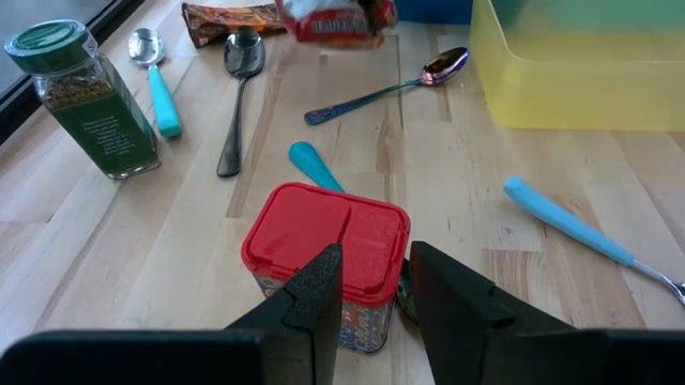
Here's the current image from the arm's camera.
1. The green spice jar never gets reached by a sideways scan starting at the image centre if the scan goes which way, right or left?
right
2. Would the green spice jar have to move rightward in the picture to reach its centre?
yes
